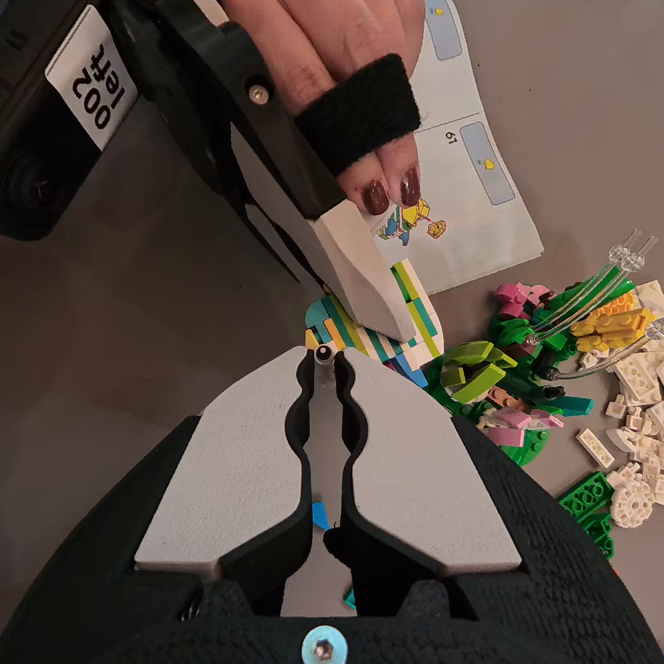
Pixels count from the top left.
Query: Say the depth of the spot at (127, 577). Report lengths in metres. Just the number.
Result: 0.06
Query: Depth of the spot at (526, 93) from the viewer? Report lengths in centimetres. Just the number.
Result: 28
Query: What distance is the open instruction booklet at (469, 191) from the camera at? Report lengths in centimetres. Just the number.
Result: 26
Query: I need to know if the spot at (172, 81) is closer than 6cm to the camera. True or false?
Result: false
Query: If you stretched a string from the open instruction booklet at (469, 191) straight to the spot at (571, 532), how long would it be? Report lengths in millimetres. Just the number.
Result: 232
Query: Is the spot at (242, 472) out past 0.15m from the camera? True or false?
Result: false
